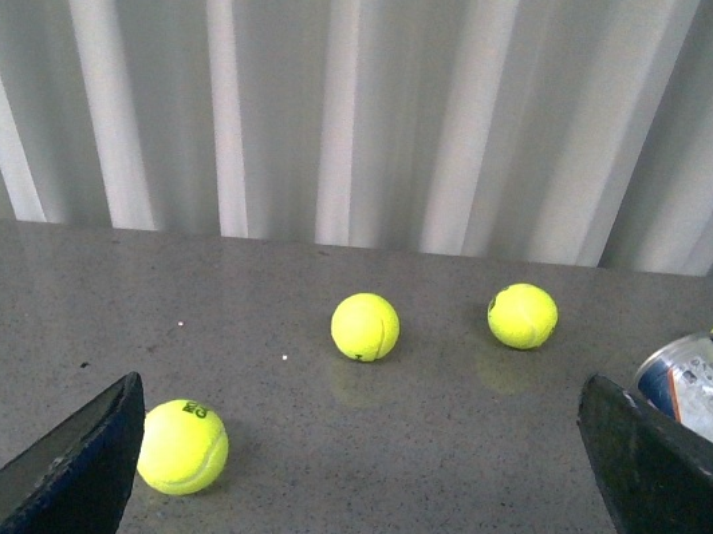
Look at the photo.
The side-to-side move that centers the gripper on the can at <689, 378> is 0.214m to the right.
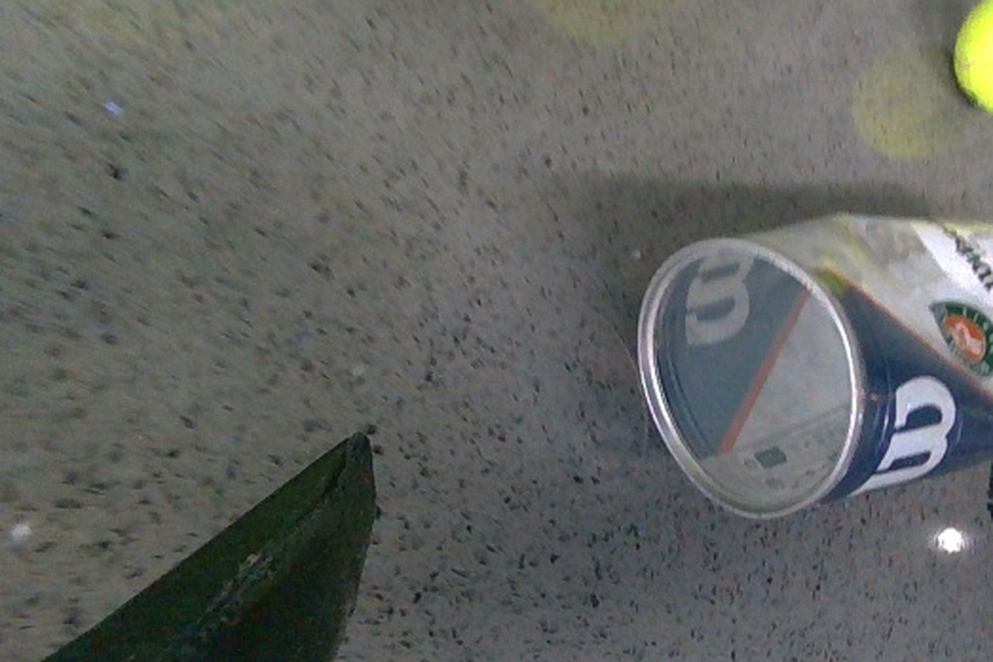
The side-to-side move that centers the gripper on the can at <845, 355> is 0.047m to the right.
